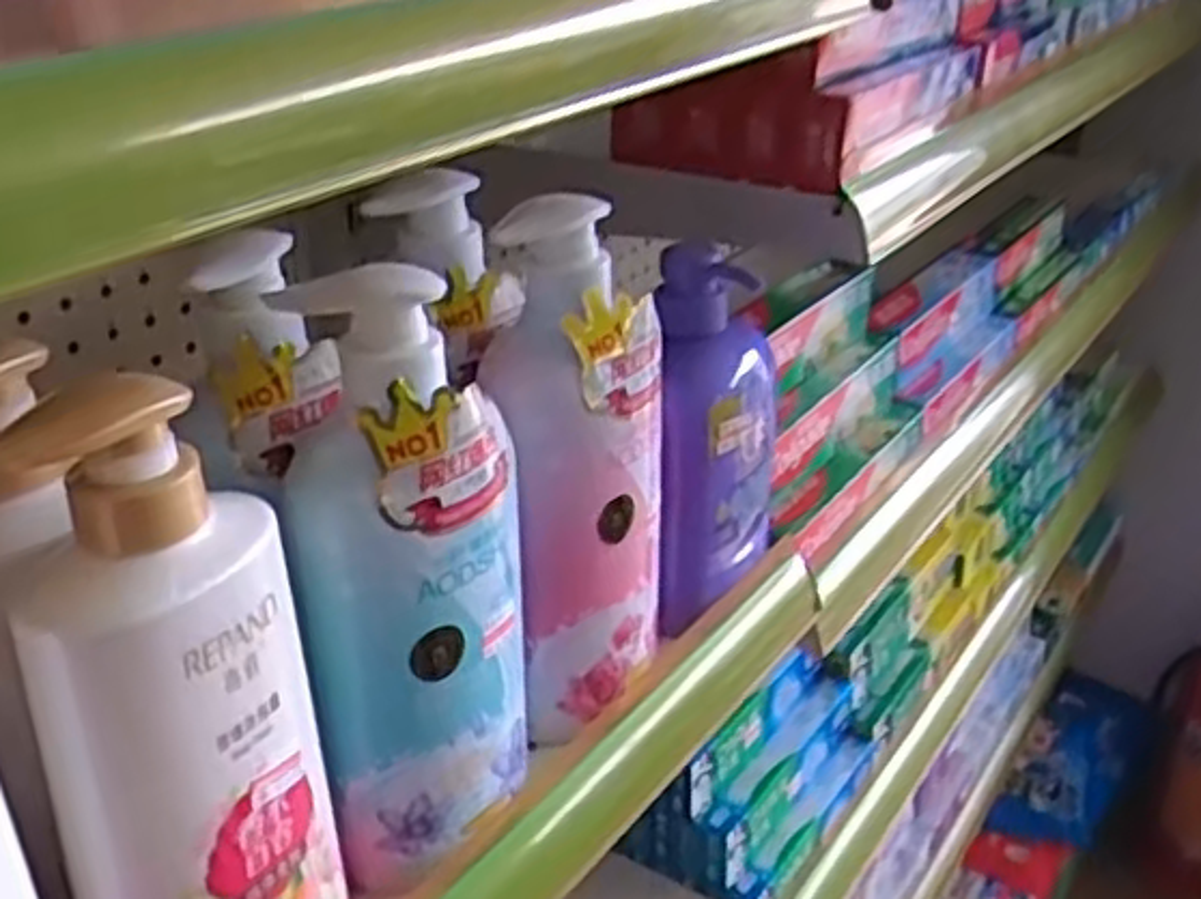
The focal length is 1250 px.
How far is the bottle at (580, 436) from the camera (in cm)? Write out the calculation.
Edges: (563, 190), (559, 745)
Actual size ≈ 22.8 cm
Size in pixels = √((563 - 559)² + (745 - 190)²) = 555 px
Distance = focal length · actual size / size in pixels = 1250 · 22.8 / 555 = 51.4 cm
